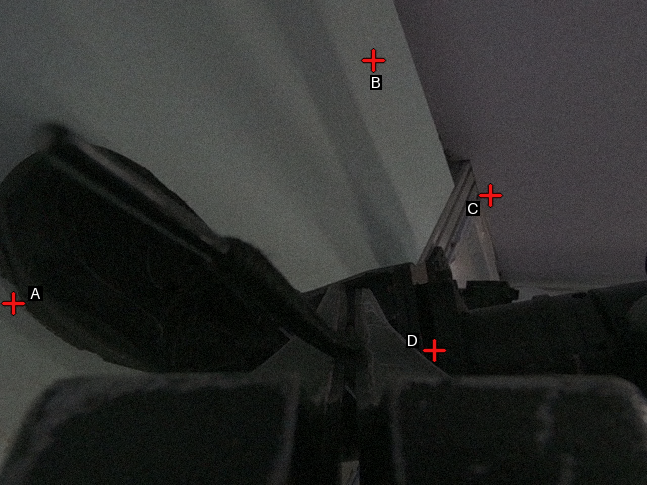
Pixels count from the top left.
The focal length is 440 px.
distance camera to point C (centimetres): 80.3
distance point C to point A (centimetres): 74.8
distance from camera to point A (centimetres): 24.7
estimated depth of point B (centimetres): 53.5
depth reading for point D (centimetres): 17.8
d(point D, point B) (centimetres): 44.9
